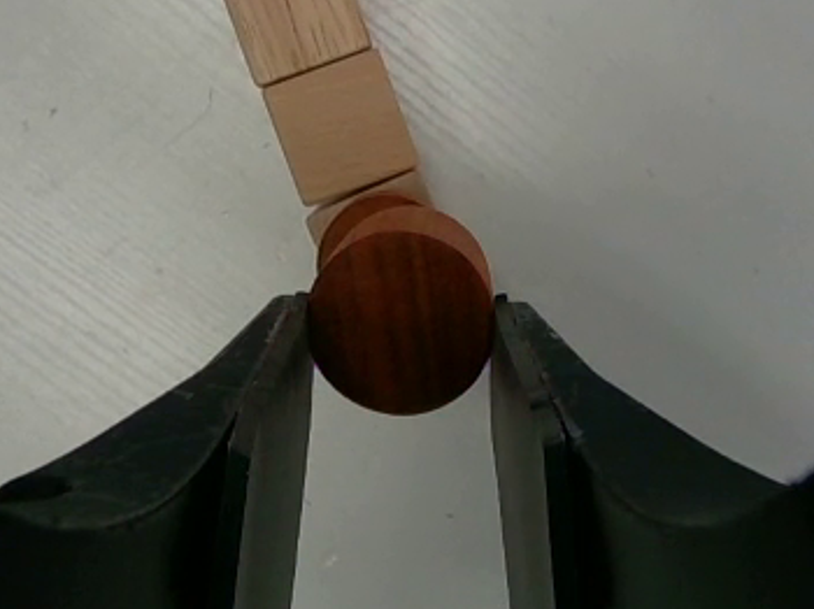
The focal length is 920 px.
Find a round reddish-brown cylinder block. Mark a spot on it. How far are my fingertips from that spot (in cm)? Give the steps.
Where the fingertips would meet: at (399, 319), depth ≈ 14.9 cm
Round reddish-brown cylinder block: at (405, 294), depth ≈ 14.0 cm
Ahead = object depth - fingertip depth = 14.0 - 14.9 = -0.9 cm
Right of the fingertips ≈ 0.1 cm
Down from the fingertips ≈ -0.5 cm
Total distance = √(ahead² + right² + down²) = √((-0.9)² + 0.1² + (-0.5)²) = 1.0 cm
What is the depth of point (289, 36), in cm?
21.6
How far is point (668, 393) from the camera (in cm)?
25.1
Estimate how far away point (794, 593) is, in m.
0.039
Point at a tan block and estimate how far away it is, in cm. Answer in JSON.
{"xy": [343, 131], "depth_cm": 21.7}
